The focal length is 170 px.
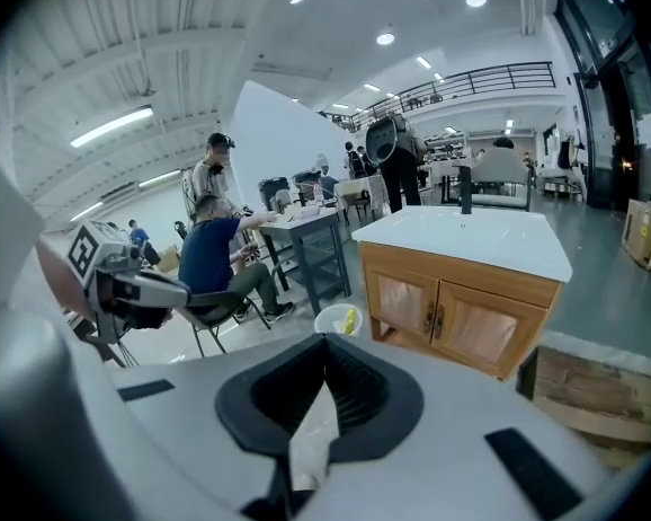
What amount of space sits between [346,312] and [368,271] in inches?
18.98

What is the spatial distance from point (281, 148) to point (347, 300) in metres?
3.60

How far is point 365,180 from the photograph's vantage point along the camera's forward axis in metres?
1.98

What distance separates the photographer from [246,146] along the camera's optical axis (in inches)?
110.21

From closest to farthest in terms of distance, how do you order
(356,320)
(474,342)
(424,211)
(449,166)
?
1. (474,342)
2. (424,211)
3. (356,320)
4. (449,166)

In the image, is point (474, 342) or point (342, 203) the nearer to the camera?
point (474, 342)

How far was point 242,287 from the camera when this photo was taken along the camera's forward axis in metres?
1.08

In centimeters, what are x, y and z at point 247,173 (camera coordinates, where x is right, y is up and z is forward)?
(-155.0, 170.8, 296.0)

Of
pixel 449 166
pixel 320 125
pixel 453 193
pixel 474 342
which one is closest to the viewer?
pixel 474 342

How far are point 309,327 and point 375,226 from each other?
0.99 meters

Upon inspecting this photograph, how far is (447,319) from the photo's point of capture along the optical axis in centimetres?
43.0

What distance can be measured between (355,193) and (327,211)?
1218 mm

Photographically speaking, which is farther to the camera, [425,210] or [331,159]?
[331,159]

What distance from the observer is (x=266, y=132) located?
9.858 feet

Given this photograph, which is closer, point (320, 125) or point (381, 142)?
point (381, 142)

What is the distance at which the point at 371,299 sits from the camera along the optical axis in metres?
0.69

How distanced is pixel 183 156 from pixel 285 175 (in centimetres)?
295.8

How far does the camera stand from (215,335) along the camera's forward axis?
3.077 ft

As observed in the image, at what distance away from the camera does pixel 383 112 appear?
453.5 cm

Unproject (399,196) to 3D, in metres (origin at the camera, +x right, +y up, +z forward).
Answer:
(0.804, 0.692, 1.695)

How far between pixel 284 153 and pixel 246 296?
138.01 inches

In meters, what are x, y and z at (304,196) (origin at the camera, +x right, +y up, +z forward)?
(-0.187, 0.564, 1.447)

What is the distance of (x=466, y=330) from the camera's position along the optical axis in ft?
1.28
